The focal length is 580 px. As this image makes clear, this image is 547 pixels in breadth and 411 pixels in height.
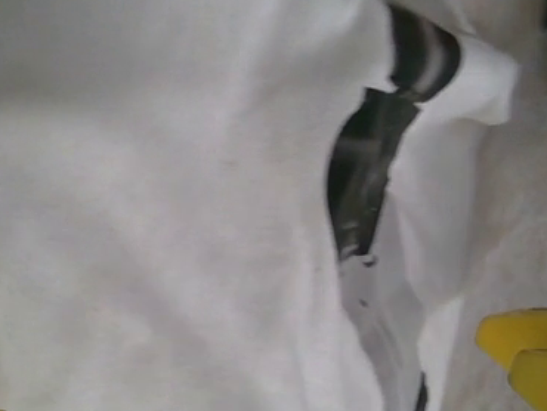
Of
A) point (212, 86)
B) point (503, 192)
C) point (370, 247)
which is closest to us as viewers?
point (212, 86)

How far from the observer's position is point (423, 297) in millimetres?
232

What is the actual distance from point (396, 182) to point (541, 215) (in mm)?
324

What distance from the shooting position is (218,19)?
0.139m

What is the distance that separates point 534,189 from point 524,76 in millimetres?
103

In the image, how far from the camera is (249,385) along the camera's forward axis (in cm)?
15.4

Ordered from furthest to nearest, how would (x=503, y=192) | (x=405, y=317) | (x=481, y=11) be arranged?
(x=503, y=192)
(x=481, y=11)
(x=405, y=317)

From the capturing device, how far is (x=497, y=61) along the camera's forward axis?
0.216 m

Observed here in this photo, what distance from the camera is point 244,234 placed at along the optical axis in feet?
0.495

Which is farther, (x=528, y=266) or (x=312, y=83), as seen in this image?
(x=528, y=266)

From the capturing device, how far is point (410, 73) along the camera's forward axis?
177 millimetres

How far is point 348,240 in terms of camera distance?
181 mm

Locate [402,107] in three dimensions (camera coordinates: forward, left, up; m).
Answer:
(0.188, -0.040, 0.031)

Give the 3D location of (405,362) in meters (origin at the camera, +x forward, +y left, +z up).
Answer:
(0.225, -0.051, -0.061)

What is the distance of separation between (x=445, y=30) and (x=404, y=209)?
6.4cm

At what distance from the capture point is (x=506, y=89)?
22.7cm

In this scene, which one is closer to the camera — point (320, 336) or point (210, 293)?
point (210, 293)

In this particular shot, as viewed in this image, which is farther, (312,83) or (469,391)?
(469,391)

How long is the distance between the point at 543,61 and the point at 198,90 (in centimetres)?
34.7

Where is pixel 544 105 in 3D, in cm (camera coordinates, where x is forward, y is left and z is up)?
(43.5, -19.4, 7.1)

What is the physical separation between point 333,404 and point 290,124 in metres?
0.089

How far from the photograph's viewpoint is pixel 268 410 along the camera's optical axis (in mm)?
160

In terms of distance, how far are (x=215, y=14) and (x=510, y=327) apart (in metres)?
0.234
